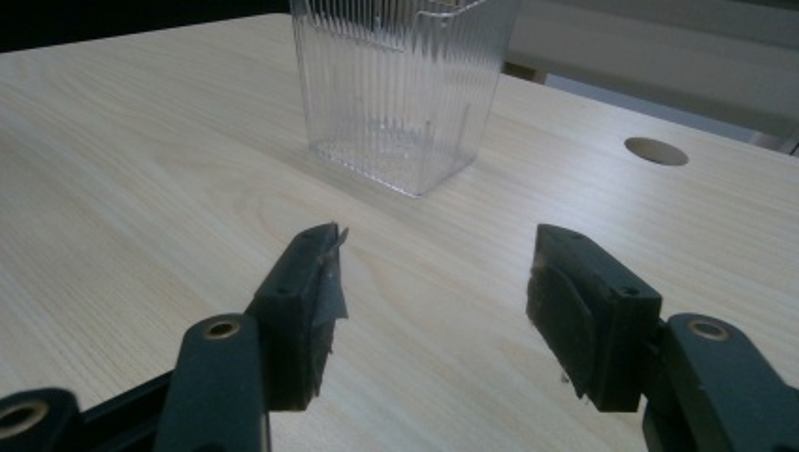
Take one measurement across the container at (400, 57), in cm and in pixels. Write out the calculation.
True span ≈ 12.0 cm
Edges: (304, 97), (490, 97)
Span in the image = 490 − 304 = 186 px
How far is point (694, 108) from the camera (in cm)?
126.8
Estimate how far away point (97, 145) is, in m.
0.28
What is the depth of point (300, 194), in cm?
24.9
